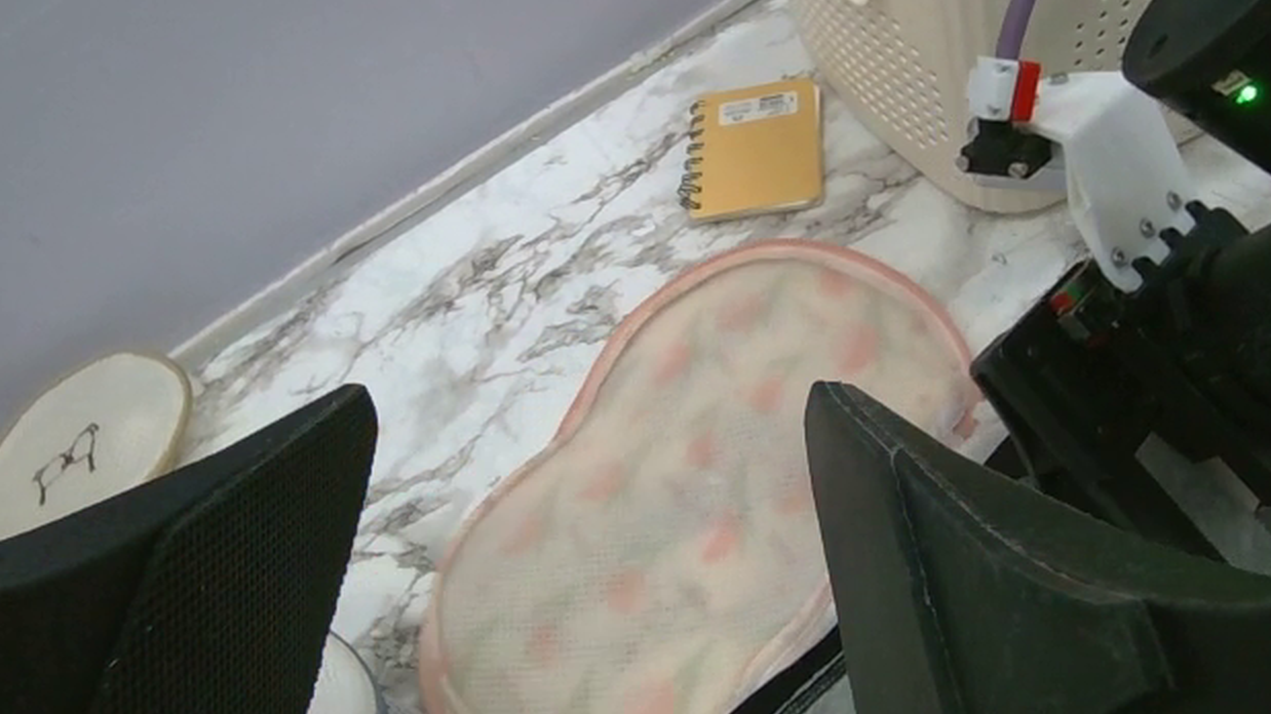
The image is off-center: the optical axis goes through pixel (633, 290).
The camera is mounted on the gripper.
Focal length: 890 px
Input: Please provide the camera-relative position of the yellow notebook as an (x, y, z) triple in cm, using the convention x right, y down, z forward.
Output: (7.5, -7.9, 54.7)
